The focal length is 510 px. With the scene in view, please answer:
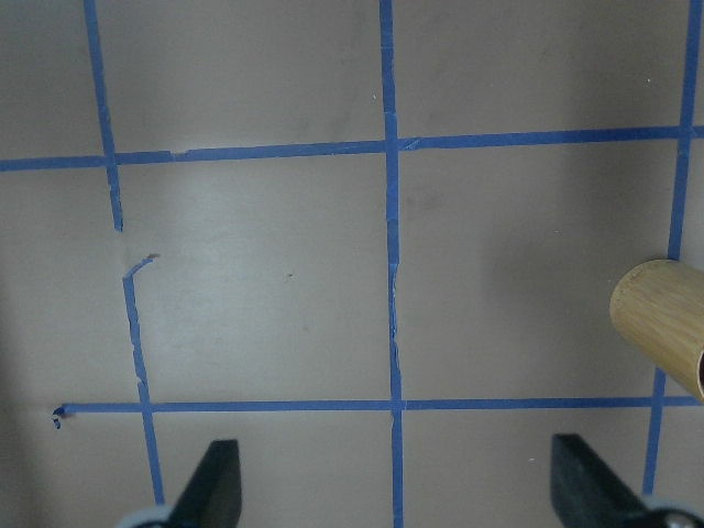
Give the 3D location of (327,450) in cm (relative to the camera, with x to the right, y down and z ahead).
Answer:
(-2.6, 18.2, 50.0)

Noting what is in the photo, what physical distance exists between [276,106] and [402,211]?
138 millimetres

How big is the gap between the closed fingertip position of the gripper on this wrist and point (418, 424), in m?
0.344

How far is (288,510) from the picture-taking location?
20.42 inches

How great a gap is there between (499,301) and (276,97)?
0.261 m

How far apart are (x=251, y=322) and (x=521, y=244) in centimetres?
25.2

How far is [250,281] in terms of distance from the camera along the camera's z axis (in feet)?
1.524

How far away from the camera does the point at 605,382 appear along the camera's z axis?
466 millimetres

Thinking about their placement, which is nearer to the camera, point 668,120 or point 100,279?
point 668,120

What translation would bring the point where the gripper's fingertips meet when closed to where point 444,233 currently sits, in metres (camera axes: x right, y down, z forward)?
(0.067, -0.084, 0.283)

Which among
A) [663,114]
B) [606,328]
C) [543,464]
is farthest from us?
[543,464]

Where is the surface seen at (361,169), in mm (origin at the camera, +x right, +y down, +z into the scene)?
(6, -80, 435)

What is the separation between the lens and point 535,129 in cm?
41.9

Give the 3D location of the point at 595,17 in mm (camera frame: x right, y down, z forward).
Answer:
(188, -192, 396)

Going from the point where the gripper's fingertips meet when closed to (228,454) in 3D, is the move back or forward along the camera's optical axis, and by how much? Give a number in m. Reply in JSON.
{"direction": "back", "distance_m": 0.026}

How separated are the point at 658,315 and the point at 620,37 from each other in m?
0.216

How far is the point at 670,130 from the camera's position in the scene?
412 mm

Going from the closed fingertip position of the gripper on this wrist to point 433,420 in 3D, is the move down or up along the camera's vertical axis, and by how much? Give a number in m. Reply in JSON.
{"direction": "down", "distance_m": 0.091}

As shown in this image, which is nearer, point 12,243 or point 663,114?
point 663,114

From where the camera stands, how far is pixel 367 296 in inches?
18.14

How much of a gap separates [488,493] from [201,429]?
0.288m

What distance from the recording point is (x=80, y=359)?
494 millimetres

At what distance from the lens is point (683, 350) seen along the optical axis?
0.339m

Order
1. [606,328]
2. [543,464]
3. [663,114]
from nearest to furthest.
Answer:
[663,114] < [606,328] < [543,464]

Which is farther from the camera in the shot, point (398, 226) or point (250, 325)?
point (250, 325)

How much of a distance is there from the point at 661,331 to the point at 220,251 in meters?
0.358

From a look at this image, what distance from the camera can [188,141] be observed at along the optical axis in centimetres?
43.9
